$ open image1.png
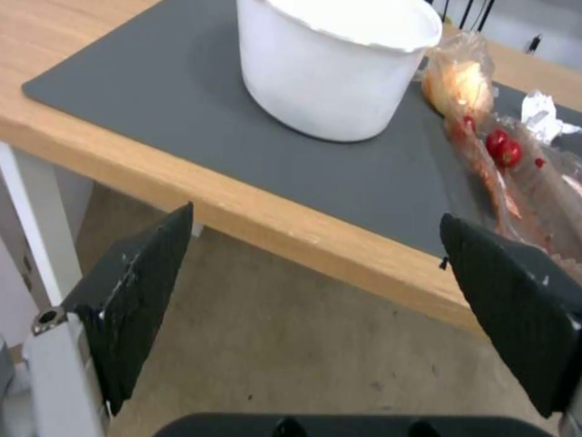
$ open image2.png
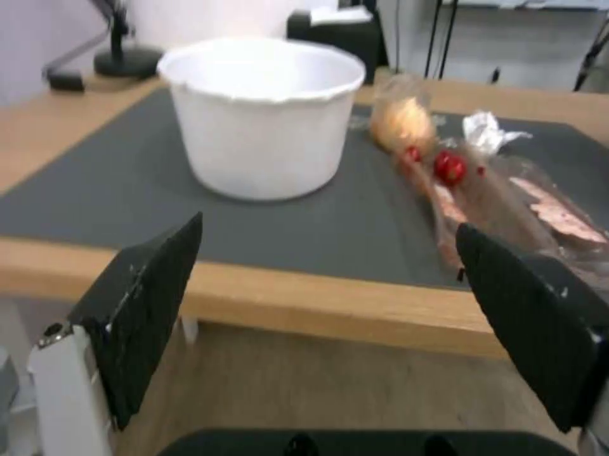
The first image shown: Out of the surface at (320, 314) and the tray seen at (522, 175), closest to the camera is the tray seen at (522, 175).
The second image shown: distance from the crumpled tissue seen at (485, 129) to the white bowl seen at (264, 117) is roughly 321 millimetres
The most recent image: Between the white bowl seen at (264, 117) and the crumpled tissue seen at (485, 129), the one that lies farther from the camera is the crumpled tissue.
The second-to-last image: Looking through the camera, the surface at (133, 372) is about 81 millimetres away.
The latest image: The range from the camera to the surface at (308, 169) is 320 millimetres.
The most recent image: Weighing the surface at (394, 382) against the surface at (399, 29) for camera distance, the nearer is the surface at (394, 382).
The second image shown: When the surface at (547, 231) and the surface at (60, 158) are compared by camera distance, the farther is the surface at (60, 158).
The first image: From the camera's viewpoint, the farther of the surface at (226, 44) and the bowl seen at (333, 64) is the surface at (226, 44).
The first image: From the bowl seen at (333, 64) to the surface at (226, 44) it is 194 millimetres.
